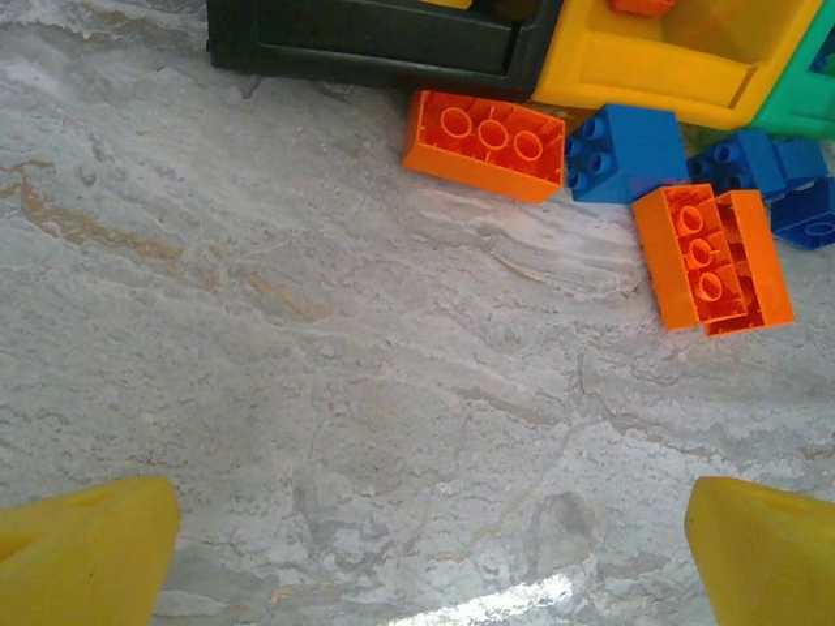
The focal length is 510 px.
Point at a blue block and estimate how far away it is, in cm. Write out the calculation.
Location: (624, 153)
Endpoints: (626, 106), (626, 202)
Size in pixels = 202 - 106 = 96 px
Real size ≈ 4.3 cm
Depth = focal length * real size / size in pixels = 510 * 4.3 / 96 = 22.8 cm
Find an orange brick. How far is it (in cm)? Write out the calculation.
Location: (493, 146)
Endpoints: (475, 187), (498, 101)
Size in pixels = sqrt((498 - 475)^2 + (187 - 101)^2) = 89 px
Real size ≈ 3.6 cm
Depth = focal length * real size / size in pixels = 510 * 3.6 / 89 = 20.6 cm
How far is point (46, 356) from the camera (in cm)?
15.6
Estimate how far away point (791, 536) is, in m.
0.067
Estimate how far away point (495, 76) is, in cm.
19.4
